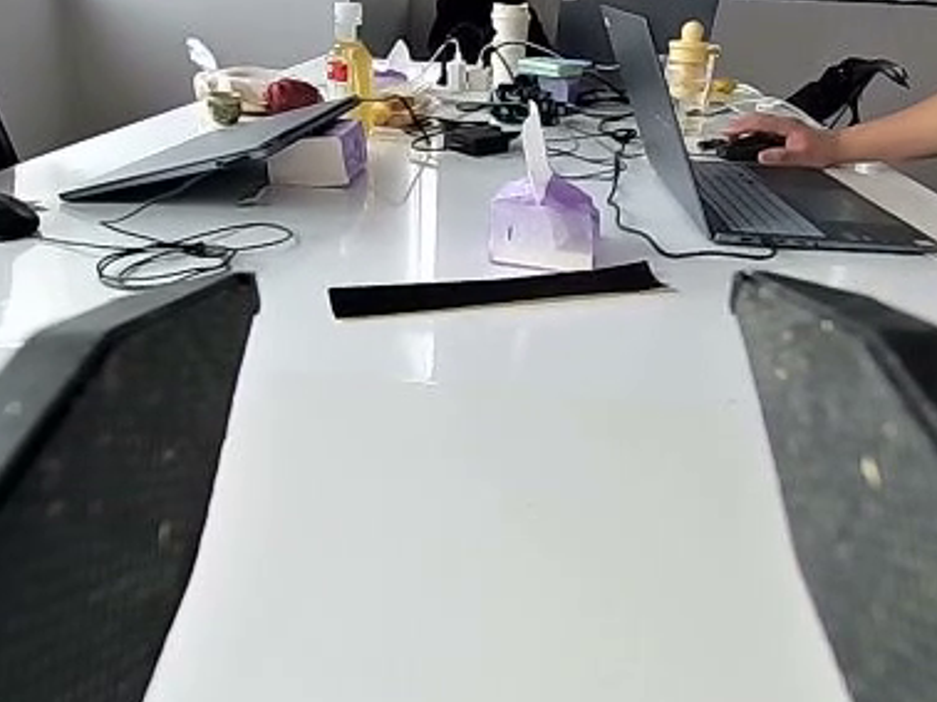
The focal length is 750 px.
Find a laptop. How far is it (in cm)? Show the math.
Position in the image: (239, 145)
Edge pixels: (63, 198), (346, 113)
Apparent size = sqrt((346 - 63)**2 + (198 - 113)**2) = 295 px
Real size ~ 31.7 cm
Distance = focal length * real size / apparent size = 750 * 31.7 / 295 = 80.6 cm
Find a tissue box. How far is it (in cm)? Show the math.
Position in the image: (323, 162)
Edge pixels: (278, 185), (365, 144)
Apparent size = sqrt((365 - 278)**2 + (185 - 144)**2) = 96 px
Real size ~ 11.6 cm
Distance = focal length * real size / apparent size = 750 * 11.6 / 96 = 90.6 cm
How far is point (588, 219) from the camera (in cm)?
67.7
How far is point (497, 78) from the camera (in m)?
1.451
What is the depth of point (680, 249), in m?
0.734
